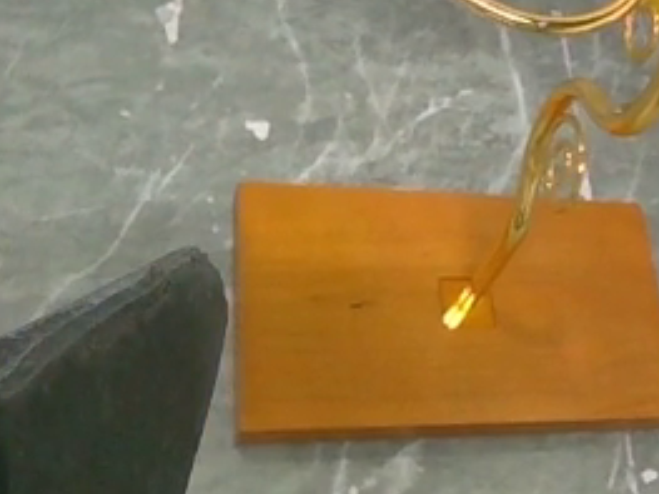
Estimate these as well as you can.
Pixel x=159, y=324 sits 13 cm from the camera.
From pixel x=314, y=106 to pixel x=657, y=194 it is 20 cm.
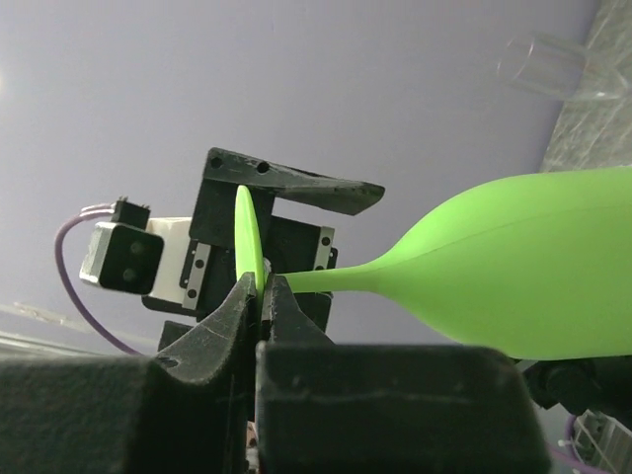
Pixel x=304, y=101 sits 65 cm from the camera.
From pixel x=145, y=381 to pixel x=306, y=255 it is 27 cm.
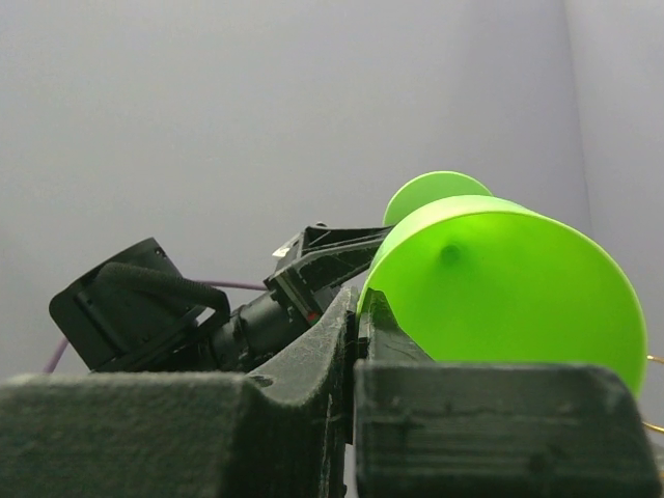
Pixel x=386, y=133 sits 69 cm from the camera.
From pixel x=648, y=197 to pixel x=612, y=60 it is 23 cm.
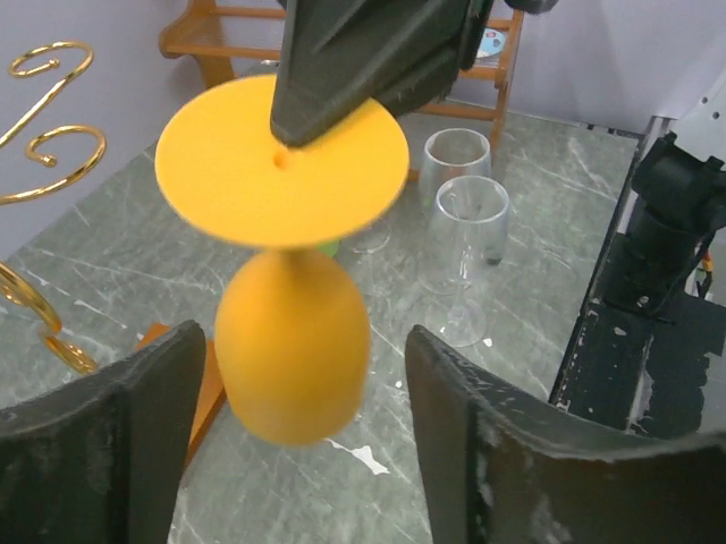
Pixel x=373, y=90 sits 16 cm from the camera.
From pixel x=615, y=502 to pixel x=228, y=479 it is 45 cm.
